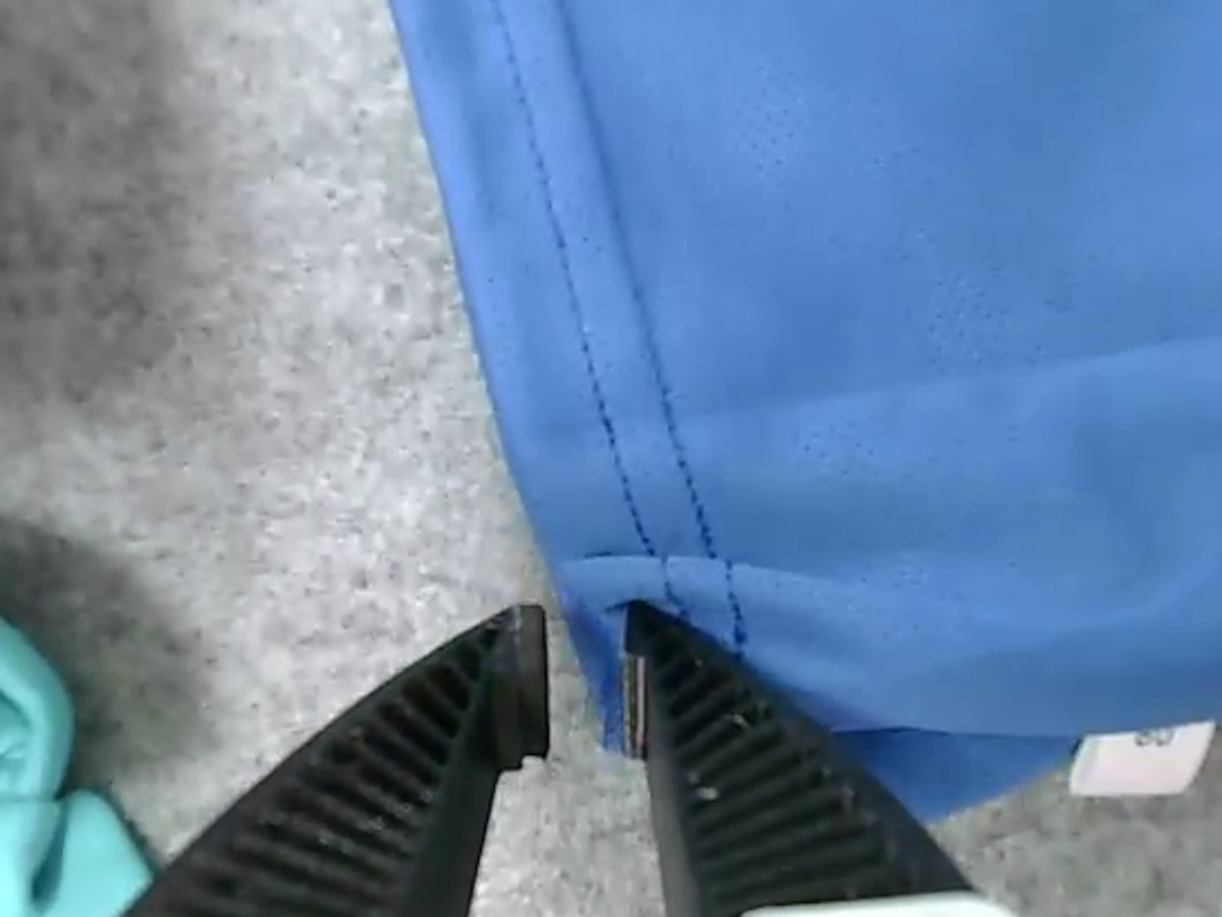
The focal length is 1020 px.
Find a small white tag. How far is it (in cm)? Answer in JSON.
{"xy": [1142, 756], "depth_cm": 12.8}
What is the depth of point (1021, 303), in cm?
11.8
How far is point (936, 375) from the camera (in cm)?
11.9
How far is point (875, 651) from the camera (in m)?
0.119
